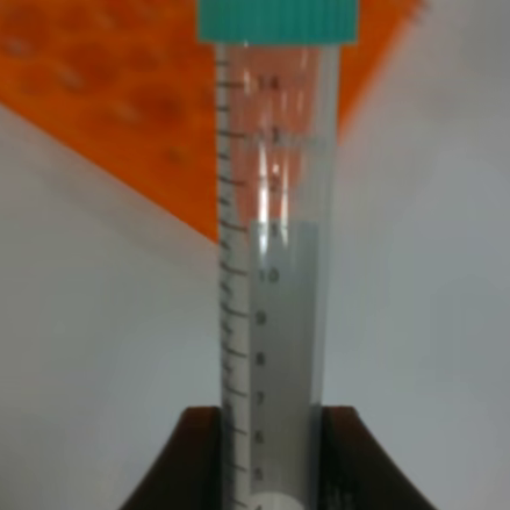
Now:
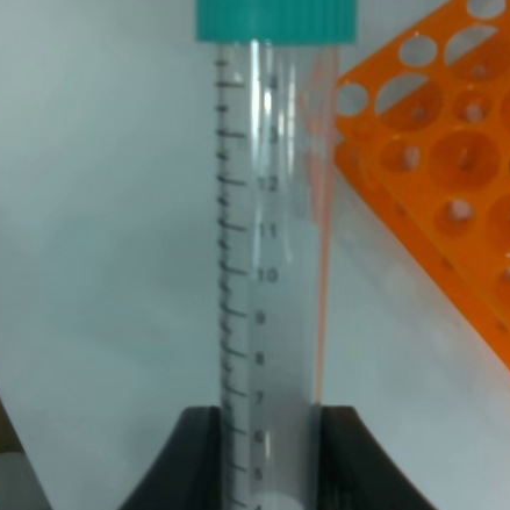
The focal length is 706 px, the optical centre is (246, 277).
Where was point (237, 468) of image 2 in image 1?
moved
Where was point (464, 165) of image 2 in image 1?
[39, 34]
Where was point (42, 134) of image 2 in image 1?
out of view
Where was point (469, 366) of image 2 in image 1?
[122, 205]
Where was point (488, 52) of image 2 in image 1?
out of view
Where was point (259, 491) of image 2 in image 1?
moved
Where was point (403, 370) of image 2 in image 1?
[71, 227]
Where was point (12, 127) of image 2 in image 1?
out of view
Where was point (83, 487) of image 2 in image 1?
out of view
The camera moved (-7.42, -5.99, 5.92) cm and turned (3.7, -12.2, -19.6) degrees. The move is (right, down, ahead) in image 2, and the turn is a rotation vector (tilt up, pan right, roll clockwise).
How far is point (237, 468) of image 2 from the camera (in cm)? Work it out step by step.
In image 1: it moved, so can't triangulate
Depth by eye ≈ 10.9 cm
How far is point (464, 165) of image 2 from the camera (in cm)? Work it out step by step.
In image 1: (39, 34)
Lens distortion: small
Without the rotation = (39, 34) rotated by (-3.7, 12.2, 19.6) degrees = (275, 61)
Disparity in x = 275 - 464 = -189 px
Pixels from centre = 275 - 246 = 29 px
Depth = (focal length · move right - pixels from centre · move ahead) / disparity = (706 · (-7.42) - 29 · 5.92) / (-189) = (-5238.52 - 171.68) / (-189) = -5410.2 / (-189) = 28.6 cm
